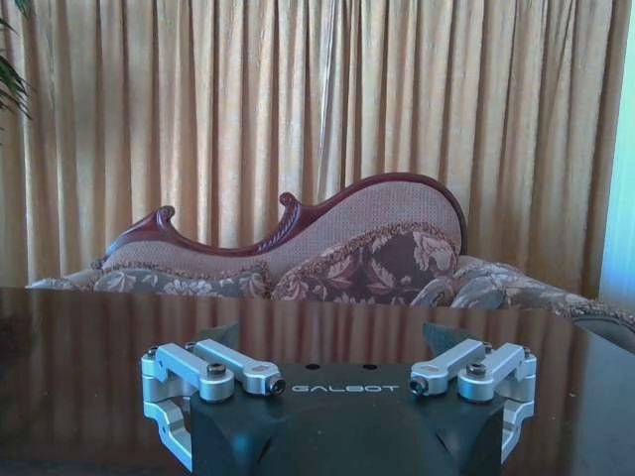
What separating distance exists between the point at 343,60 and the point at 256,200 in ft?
3.097

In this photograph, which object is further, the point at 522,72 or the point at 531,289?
the point at 522,72

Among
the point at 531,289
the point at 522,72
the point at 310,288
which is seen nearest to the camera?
the point at 531,289

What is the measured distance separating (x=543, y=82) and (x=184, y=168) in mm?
2133

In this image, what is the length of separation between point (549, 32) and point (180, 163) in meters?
2.240

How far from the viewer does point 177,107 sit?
2254 millimetres

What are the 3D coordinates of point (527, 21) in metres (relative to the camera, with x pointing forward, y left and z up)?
(2.174, -1.214, 1.244)

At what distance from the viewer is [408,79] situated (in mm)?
2226

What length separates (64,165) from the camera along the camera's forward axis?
90.50 inches

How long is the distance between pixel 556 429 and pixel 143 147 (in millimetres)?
2433

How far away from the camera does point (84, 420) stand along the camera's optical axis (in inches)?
10.96

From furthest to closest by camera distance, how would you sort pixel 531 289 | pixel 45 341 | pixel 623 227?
1. pixel 623 227
2. pixel 531 289
3. pixel 45 341

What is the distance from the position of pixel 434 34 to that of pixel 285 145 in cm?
105.9

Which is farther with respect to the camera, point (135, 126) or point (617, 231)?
point (135, 126)

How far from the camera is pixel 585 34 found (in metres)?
2.172

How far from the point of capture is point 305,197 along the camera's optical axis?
226.8cm

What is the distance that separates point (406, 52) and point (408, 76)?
0.457 feet

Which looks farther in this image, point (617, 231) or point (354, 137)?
point (354, 137)

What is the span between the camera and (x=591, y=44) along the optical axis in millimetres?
2165

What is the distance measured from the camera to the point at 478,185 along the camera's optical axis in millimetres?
2271

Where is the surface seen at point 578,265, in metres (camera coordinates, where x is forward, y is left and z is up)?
(2.274, -1.574, -0.145)

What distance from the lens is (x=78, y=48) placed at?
2.225 metres

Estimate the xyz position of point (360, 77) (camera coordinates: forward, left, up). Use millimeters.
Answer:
(2228, -276, 940)
